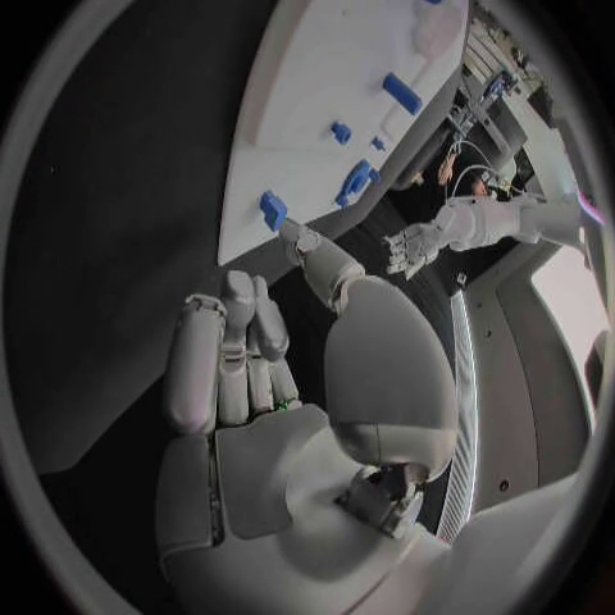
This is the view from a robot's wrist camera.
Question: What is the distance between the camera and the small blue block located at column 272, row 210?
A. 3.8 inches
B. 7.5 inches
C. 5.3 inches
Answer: C.

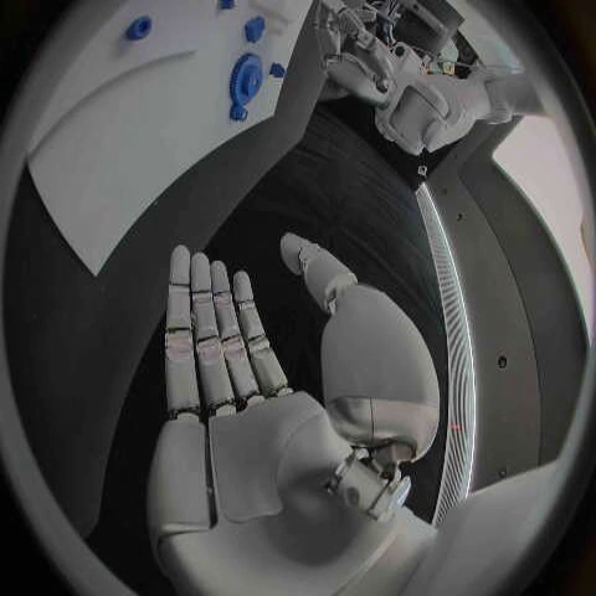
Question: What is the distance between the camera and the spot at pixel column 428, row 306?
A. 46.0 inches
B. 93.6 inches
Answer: A.

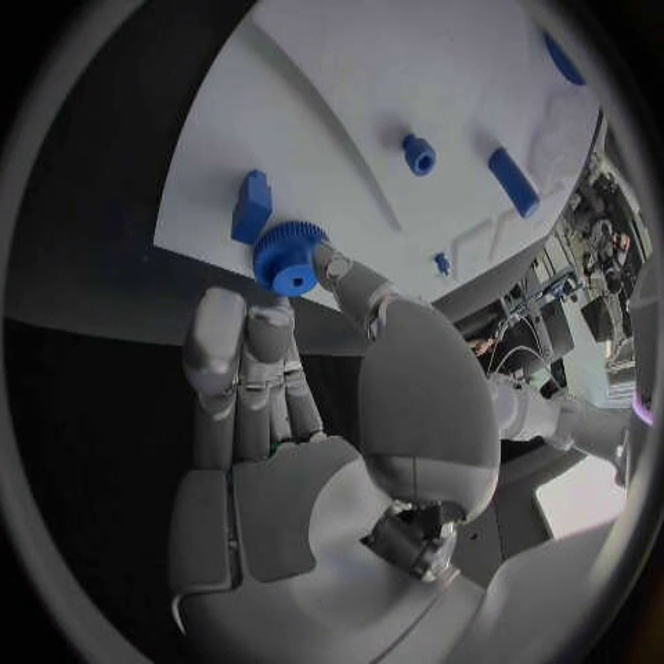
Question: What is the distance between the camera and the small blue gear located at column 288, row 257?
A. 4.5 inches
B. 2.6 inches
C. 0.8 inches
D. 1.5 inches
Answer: A.

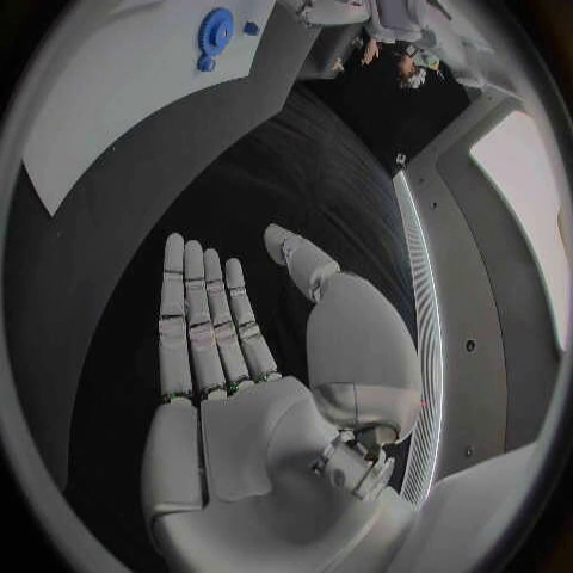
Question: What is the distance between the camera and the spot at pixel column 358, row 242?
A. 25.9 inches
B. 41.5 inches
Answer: B.

